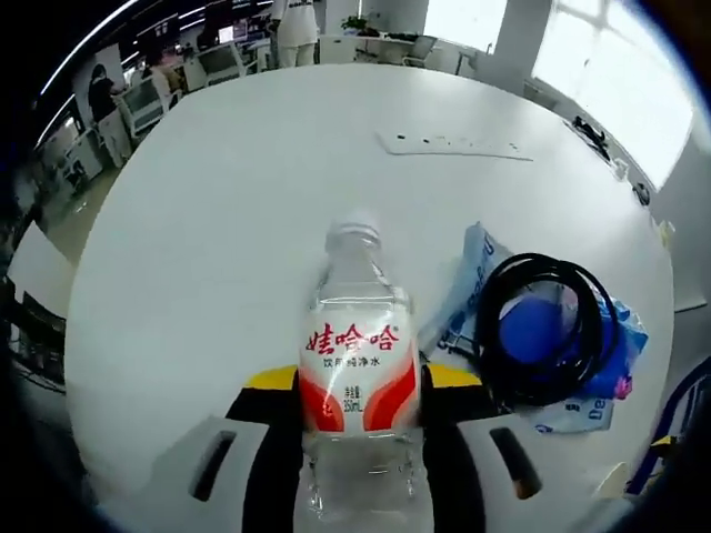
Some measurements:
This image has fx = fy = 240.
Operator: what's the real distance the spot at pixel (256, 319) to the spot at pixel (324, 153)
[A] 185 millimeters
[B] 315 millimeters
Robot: A
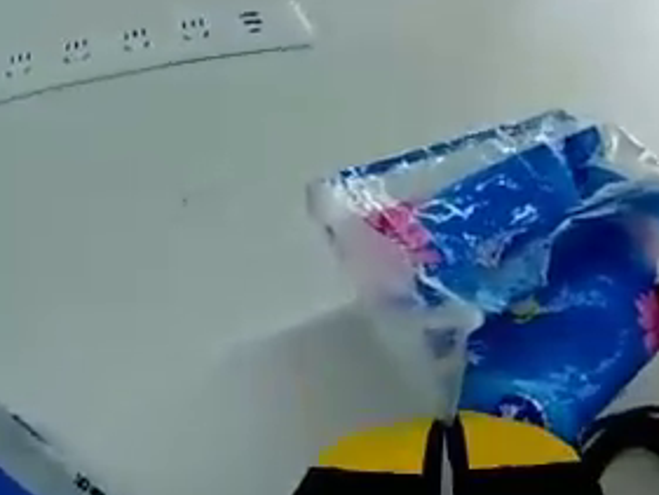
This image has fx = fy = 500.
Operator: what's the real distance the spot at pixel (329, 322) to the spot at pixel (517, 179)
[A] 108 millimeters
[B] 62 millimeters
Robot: A
